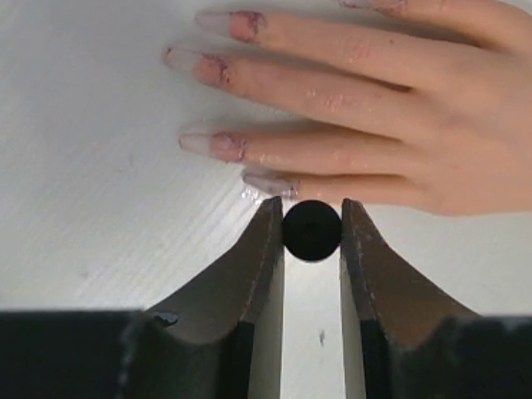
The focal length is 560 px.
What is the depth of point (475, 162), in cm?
21.2
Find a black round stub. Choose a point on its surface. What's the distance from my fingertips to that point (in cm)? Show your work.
Where the fingertips would meet: at (314, 212), depth ≈ 14.9 cm
Black round stub: at (312, 228), depth ≈ 13.7 cm
Ahead = object depth - fingertip depth = 13.7 - 14.9 = -1.2 cm
Right of the fingertips ≈ 0.0 cm
Down from the fingertips ≈ 0.2 cm
Distance = √(ahead² + right² + down²) = √((-1.2)² + 0.0² + 0.2²) = 1.2 cm
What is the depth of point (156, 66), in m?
0.203
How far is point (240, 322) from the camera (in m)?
0.073
